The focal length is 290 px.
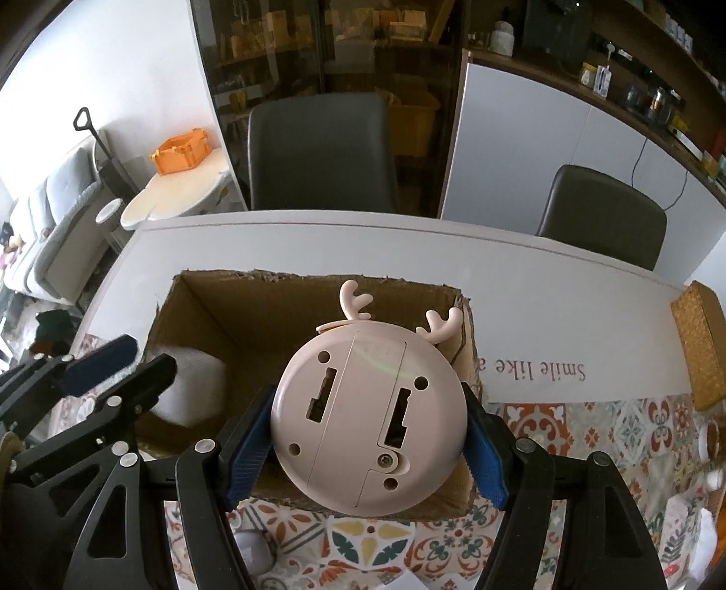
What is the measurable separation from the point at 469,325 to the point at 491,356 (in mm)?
174

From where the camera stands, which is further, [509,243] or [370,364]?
[509,243]

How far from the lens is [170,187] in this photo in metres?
1.06

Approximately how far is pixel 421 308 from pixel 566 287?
0.33 meters

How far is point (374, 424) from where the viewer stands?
8.2 centimetres

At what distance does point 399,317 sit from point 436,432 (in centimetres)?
13.9

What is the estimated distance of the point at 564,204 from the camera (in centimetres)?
39.5

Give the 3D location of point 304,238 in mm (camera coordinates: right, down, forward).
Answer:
(-91, -88, 436)

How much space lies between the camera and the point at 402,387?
0.283 ft

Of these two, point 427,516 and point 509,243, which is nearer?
point 427,516

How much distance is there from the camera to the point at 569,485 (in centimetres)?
5.2

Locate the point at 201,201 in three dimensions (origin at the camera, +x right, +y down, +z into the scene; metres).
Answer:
(-0.629, -0.376, 0.951)

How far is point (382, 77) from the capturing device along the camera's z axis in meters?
0.74

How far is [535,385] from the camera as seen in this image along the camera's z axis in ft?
0.95

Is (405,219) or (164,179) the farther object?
(164,179)

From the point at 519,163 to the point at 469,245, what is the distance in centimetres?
54.7

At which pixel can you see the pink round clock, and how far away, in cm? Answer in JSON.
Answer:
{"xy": [368, 418], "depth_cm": 8.3}

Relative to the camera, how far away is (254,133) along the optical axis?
0.63 m
